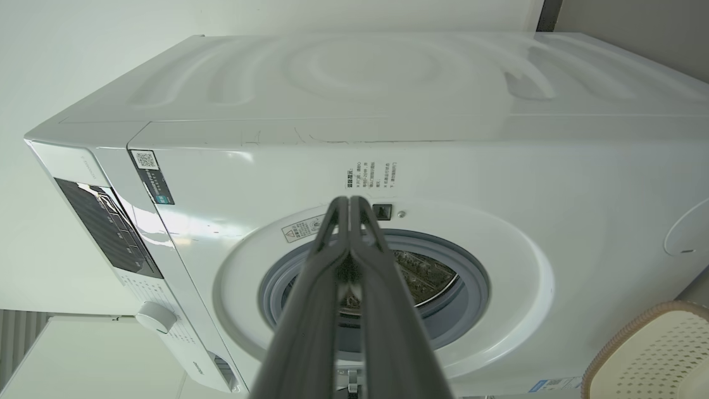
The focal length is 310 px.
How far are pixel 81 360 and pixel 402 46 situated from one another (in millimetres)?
1803

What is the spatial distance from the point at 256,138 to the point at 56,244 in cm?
151.4

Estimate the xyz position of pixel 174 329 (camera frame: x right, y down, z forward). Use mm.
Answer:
(-294, 213, 504)

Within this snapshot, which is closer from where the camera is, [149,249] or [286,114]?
[286,114]

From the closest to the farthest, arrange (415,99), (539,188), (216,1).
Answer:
(539,188) < (415,99) < (216,1)

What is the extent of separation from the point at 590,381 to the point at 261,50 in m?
0.78

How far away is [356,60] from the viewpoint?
501 mm

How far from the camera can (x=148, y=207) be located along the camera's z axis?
0.33 m

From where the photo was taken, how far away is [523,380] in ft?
2.05

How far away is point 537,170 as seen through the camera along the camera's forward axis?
0.30m

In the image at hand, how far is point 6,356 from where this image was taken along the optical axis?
1.35 meters

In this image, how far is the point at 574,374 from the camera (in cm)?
62.0

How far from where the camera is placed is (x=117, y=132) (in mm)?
295

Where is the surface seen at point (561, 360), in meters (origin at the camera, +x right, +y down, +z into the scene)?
(0.379, 0.295, 0.578)

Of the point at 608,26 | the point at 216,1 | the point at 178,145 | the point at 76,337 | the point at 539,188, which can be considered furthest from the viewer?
the point at 76,337

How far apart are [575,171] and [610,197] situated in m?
0.07

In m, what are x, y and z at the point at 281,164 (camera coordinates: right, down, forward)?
(-0.069, -0.033, 0.292)

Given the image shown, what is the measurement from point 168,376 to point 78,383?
1.295 ft

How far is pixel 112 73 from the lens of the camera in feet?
2.67

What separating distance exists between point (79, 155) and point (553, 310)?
61.9cm

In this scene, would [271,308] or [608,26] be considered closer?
[271,308]

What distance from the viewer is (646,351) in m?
0.44

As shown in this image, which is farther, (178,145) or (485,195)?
(485,195)
